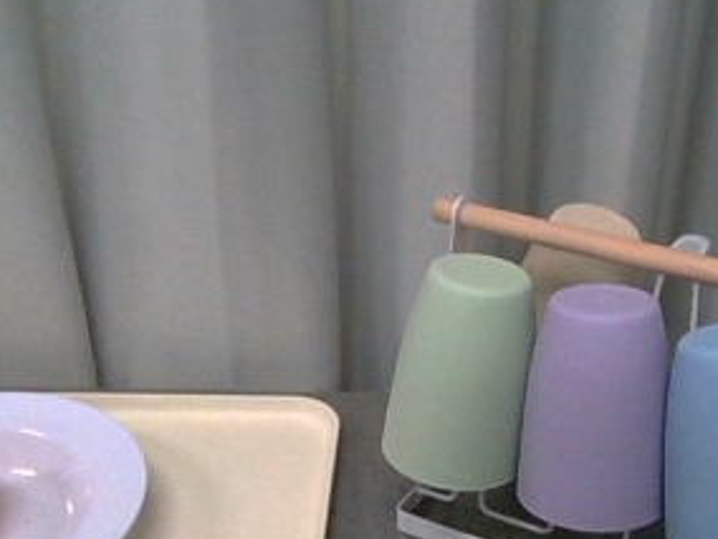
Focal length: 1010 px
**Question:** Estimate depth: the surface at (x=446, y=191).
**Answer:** 66.5 centimeters

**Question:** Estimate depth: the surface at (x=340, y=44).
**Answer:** 65.0 centimeters

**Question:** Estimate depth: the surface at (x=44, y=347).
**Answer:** 71.5 centimeters

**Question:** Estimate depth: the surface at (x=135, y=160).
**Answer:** 65.8 centimeters

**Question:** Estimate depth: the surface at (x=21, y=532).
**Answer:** 58.1 centimeters

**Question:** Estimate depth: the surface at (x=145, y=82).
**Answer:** 63.1 centimeters

